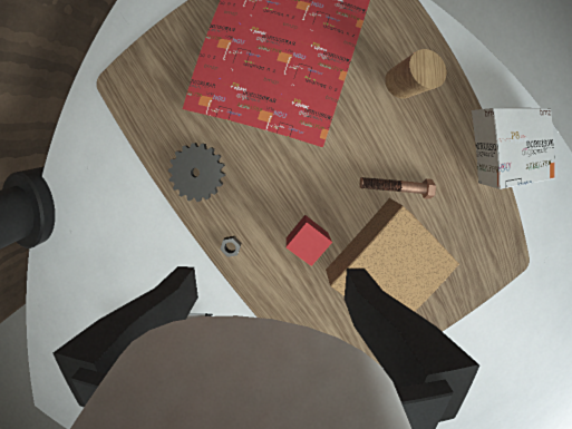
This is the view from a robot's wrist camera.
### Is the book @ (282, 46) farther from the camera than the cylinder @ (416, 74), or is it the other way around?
The book.

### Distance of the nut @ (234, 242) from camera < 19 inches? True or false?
True.

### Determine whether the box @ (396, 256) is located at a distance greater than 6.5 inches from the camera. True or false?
True.

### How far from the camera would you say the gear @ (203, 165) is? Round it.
9 inches.

